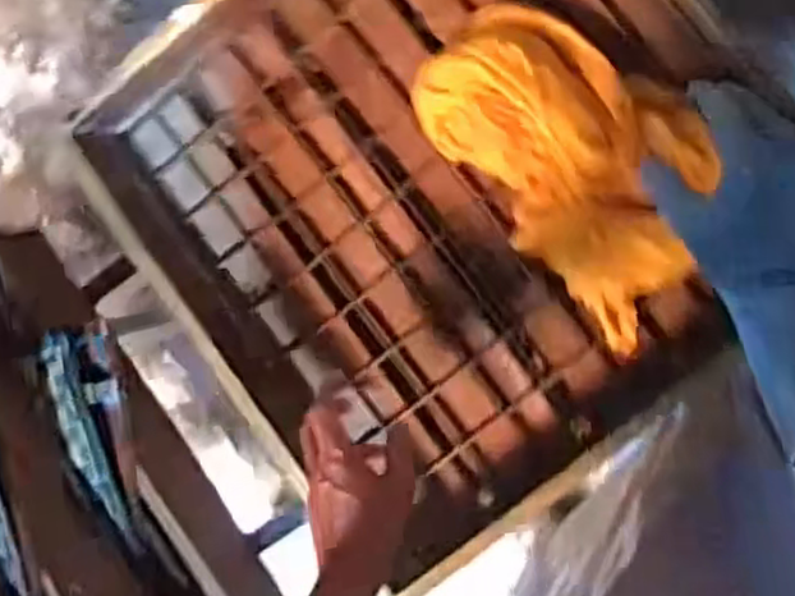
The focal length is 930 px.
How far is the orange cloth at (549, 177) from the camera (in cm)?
83.3
